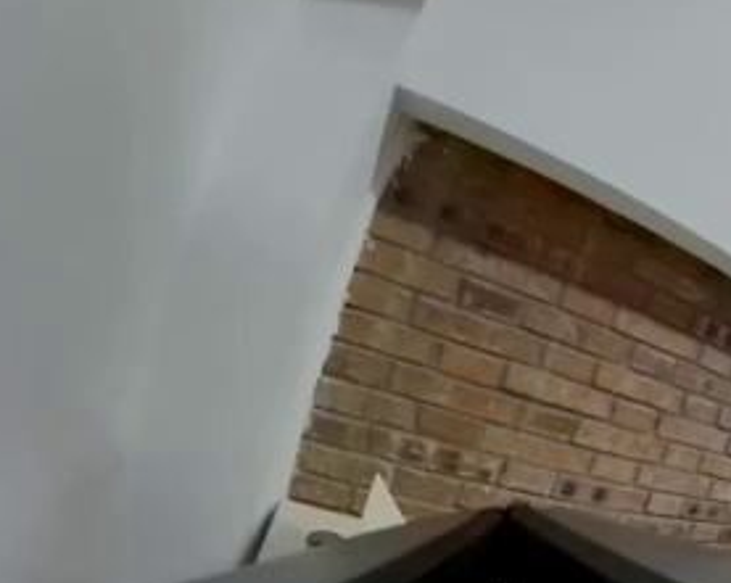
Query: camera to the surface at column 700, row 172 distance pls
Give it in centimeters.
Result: 47.8 centimeters.
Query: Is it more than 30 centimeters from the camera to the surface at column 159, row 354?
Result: Yes.
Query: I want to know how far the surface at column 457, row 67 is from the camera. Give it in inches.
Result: 19.7 inches.
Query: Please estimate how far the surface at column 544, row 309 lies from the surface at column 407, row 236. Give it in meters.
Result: 0.273 meters.
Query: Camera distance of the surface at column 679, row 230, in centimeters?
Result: 51.0 centimeters.
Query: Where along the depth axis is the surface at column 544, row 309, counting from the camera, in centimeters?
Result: 64.6 centimeters.
